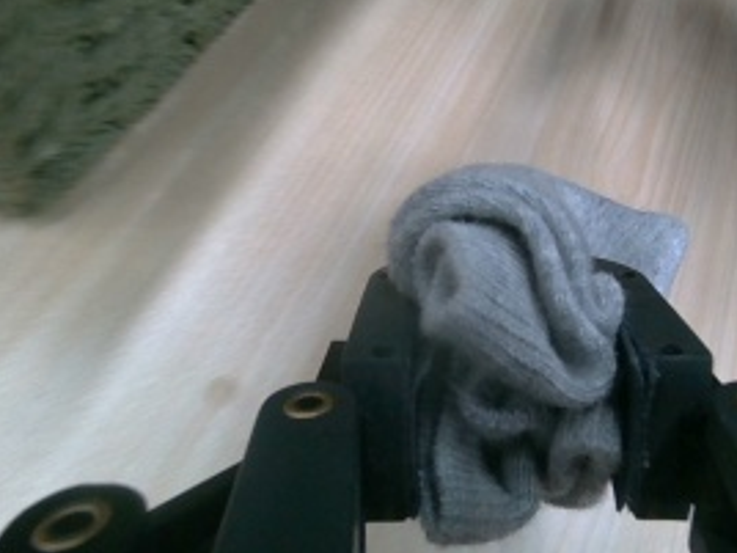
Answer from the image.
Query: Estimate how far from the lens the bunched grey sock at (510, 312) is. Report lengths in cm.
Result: 7.8 centimetres
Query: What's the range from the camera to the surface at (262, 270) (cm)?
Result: 14.3 centimetres
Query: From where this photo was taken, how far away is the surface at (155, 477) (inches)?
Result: 4.8 inches
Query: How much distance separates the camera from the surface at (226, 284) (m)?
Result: 0.140 metres
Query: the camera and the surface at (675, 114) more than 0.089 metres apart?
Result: yes
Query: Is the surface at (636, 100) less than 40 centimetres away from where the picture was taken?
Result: yes
